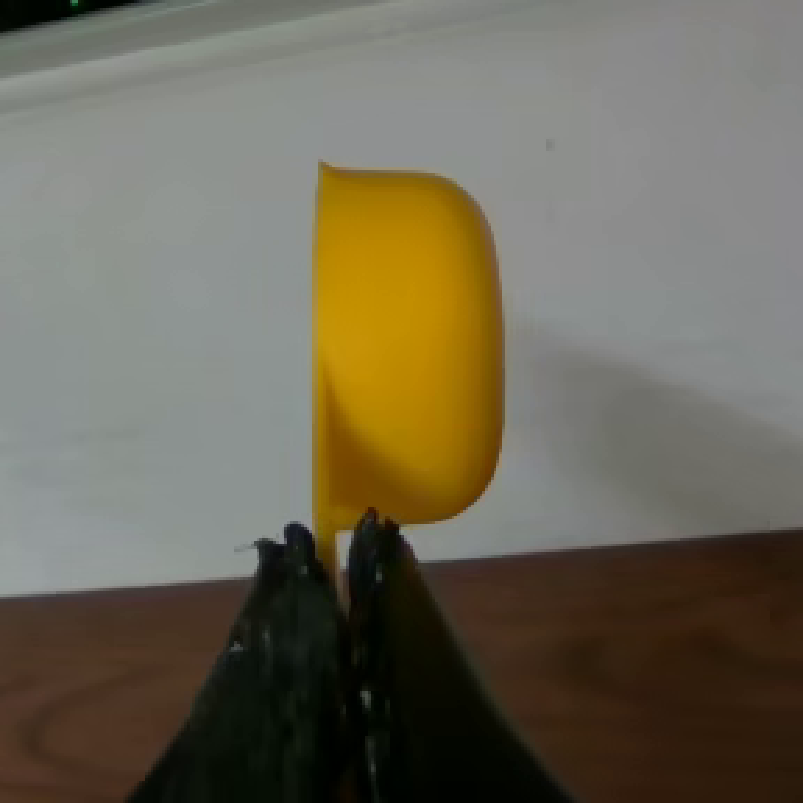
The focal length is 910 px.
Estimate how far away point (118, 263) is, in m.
0.490
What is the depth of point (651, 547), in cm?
57.1
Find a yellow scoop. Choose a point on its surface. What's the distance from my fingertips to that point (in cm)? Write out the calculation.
Where the fingertips would meet: pixel (313, 628), depth ≈ 9.5 cm
Yellow scoop: pixel (408, 299), depth ≈ 10.4 cm
Forward = object depth - fingertip depth = 10.4 - 9.5 = 0.9 cm
Right of the fingertips ≈ 1.1 cm
Down from the fingertips ≈ -3.4 cm
Straight-line distance = √(forward² + right² + down²) = √(0.9² + 1.1² + (-3.4)²) = 3.7 cm
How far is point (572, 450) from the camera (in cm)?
53.9
